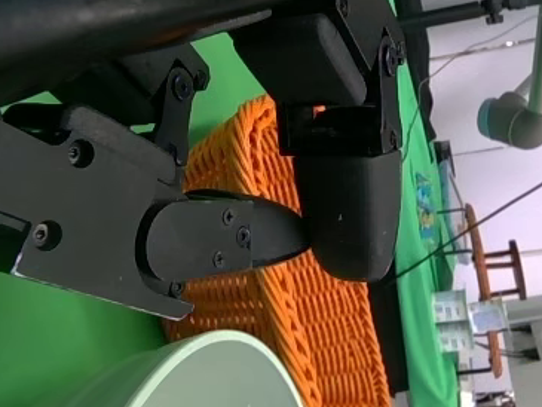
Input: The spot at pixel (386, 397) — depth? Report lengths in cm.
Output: 48.5 cm.
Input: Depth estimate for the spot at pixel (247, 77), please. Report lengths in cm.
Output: 52.0 cm.
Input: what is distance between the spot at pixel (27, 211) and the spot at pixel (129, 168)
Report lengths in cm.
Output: 2.1 cm.
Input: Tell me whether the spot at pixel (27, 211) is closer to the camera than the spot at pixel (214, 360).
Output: Yes.
